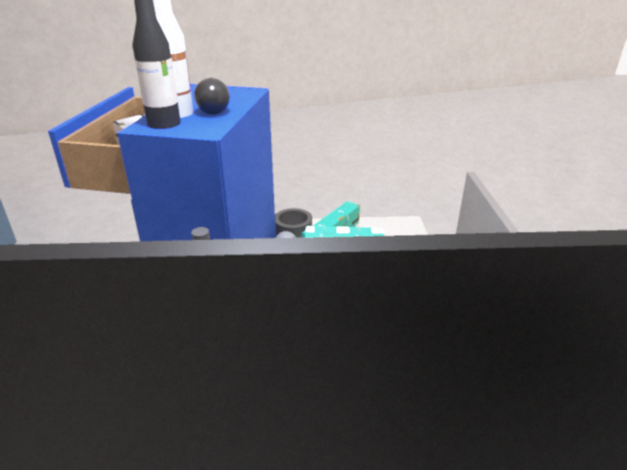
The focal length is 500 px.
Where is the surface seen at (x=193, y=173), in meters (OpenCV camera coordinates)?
(-0.211, -0.108, 0.875)

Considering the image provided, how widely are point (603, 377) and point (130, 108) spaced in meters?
1.048

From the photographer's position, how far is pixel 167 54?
0.827 metres

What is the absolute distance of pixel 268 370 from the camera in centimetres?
40.9

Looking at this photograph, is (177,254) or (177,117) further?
(177,117)

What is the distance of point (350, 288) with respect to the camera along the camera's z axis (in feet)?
1.202

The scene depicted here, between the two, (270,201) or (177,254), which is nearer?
(177,254)

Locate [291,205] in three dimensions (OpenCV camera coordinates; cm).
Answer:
(-12.9, -17.4, 289.9)

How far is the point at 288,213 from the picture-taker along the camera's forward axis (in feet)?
4.362

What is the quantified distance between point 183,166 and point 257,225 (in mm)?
277

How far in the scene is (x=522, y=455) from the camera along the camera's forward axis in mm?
488

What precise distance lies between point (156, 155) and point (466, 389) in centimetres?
65.8

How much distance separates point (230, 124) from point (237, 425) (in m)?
0.591

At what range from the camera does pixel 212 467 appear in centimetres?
47.6

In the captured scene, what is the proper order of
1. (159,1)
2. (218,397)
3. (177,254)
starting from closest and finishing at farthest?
(177,254)
(218,397)
(159,1)

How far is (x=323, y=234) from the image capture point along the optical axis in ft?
2.972

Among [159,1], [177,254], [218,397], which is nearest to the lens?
[177,254]

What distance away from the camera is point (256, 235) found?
1.110m

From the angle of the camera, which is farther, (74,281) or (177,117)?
(177,117)

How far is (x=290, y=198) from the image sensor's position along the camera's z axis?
297.1cm

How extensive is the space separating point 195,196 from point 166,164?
76mm

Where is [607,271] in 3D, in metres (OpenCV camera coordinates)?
(0.218, 0.027, 0.369)

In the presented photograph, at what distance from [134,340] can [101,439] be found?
130mm
